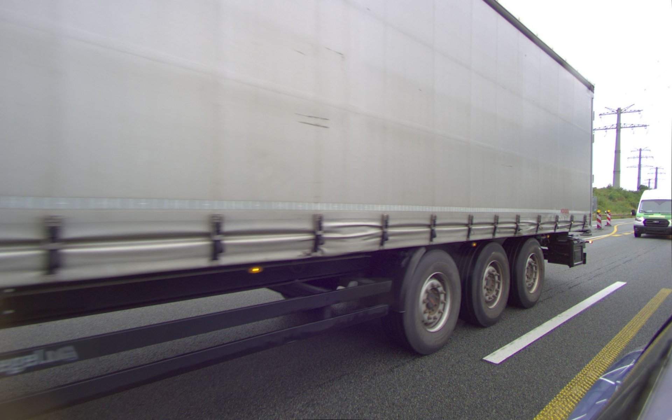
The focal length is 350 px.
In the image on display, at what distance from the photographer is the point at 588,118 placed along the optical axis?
22.3 feet

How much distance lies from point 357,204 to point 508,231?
9.33ft

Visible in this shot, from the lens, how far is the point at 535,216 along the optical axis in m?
5.10

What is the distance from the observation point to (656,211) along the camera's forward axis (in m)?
18.7

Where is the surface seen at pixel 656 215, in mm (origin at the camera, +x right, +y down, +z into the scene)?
(17224, 503, 18433)

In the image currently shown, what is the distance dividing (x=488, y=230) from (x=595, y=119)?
498 centimetres

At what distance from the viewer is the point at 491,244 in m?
4.41

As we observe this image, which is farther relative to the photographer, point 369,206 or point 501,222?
point 501,222

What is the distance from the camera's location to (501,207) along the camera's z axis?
14.2 ft

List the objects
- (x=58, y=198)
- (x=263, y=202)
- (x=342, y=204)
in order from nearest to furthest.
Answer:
(x=58, y=198)
(x=263, y=202)
(x=342, y=204)

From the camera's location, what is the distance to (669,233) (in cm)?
2039

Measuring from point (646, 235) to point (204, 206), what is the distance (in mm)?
25195

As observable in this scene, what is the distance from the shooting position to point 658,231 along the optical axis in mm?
18288

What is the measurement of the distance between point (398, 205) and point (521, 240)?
276cm

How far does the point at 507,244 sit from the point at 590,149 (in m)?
3.73

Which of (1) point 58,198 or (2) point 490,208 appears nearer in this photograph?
(1) point 58,198

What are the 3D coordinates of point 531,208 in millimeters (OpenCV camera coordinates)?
(2849, 35, 4950)

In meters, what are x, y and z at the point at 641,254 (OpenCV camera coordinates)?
(10.01, 1.50, 11.24)

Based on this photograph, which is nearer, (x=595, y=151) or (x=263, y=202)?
(x=263, y=202)

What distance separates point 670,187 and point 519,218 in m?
22.4

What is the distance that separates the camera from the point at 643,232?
63.0ft

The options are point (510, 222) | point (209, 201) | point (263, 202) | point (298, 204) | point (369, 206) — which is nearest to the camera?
point (209, 201)

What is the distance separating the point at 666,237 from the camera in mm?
17970
